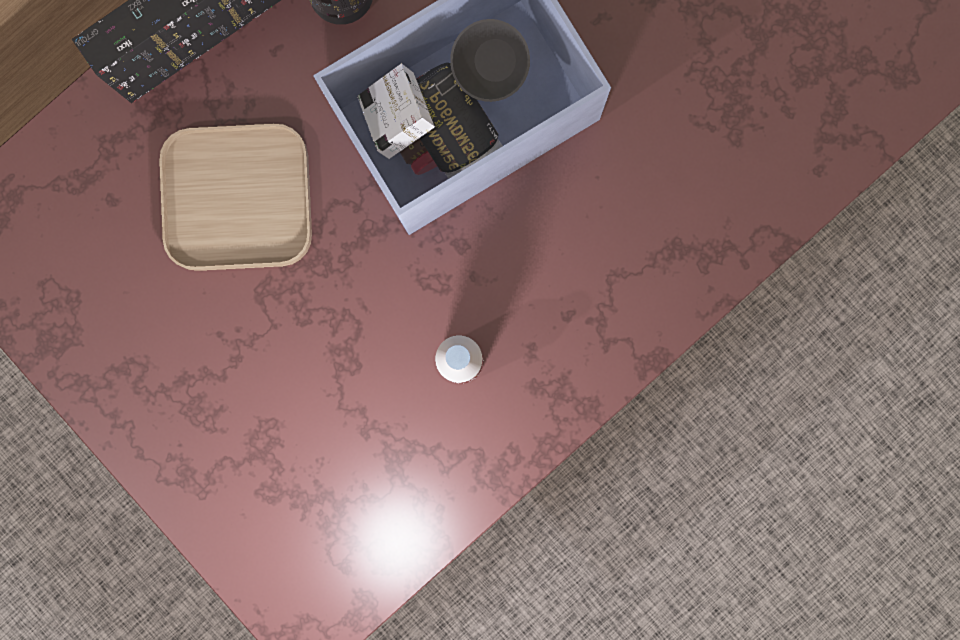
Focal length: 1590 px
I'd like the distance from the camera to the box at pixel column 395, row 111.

194 centimetres

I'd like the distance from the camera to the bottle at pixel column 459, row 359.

194 centimetres

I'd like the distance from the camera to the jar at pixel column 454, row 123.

198 centimetres

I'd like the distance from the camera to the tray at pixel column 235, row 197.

213 centimetres

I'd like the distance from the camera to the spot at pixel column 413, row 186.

213 centimetres

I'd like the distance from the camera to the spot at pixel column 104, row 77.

198 centimetres

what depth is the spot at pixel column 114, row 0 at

246 centimetres

